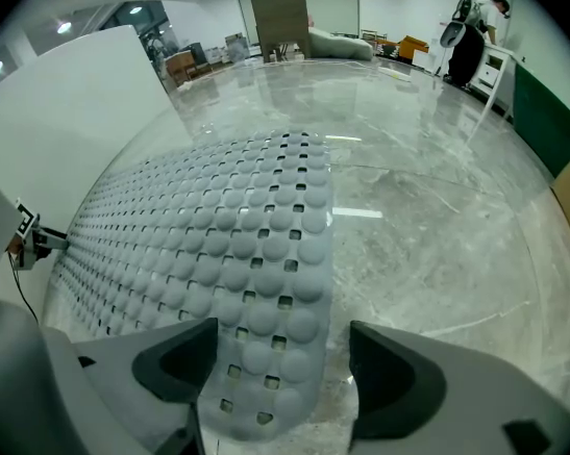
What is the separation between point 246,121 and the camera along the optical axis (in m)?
0.29

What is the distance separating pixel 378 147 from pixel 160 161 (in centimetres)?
38.2

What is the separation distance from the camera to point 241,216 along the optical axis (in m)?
0.12

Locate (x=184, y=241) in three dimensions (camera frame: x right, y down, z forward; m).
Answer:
(-0.081, 0.010, 0.112)

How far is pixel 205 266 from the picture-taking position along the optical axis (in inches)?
4.00

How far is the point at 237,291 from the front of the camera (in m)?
0.09

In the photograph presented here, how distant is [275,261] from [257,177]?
0.08m

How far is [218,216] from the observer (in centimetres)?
11.9

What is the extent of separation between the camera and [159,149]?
29.8cm

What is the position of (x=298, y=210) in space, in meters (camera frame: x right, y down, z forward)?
(0.010, -0.013, 0.117)

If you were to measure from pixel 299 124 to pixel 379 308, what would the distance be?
0.932ft

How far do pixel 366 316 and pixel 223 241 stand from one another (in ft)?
0.39

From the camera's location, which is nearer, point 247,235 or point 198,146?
point 247,235

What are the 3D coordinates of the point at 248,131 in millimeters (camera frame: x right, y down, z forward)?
(-63, -173, 255)

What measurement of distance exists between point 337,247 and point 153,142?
55.5cm

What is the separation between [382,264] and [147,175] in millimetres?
388

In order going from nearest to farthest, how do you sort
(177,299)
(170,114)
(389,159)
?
(177,299) → (389,159) → (170,114)

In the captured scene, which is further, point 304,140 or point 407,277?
point 304,140

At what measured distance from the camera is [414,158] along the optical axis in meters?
0.18

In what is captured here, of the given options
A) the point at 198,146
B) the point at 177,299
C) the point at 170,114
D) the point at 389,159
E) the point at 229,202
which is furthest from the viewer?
the point at 170,114

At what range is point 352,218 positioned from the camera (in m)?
0.14

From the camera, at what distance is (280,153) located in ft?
0.51
